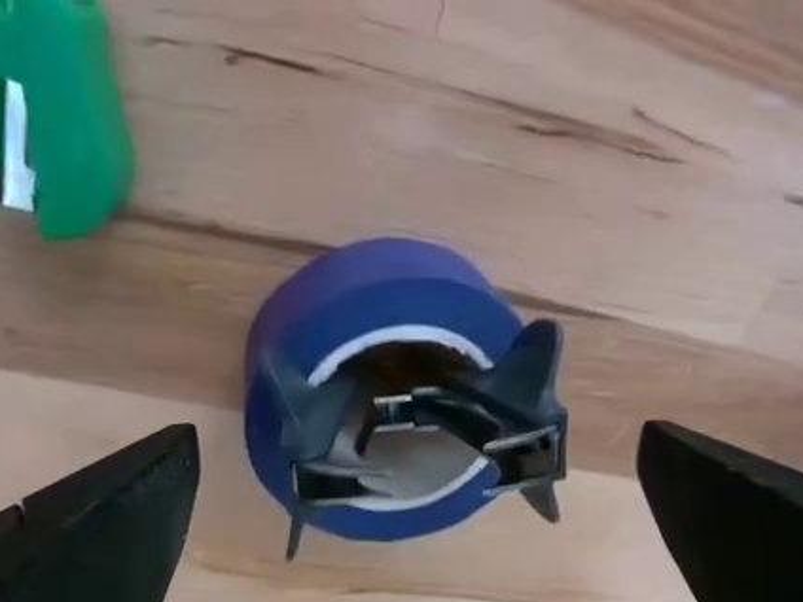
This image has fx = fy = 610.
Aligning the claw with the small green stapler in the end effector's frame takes 6.3 centimeters left and 5.6 centimeters up.
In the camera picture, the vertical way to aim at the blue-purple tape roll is up.
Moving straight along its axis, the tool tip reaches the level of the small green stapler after 0.6 centimeters.
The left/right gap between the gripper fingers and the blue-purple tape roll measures 0.8 centimeters left.
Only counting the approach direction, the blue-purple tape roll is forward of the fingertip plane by 1.1 centimeters.
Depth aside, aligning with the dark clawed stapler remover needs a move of 1.5 centimeters right and 1.1 centimeters up.
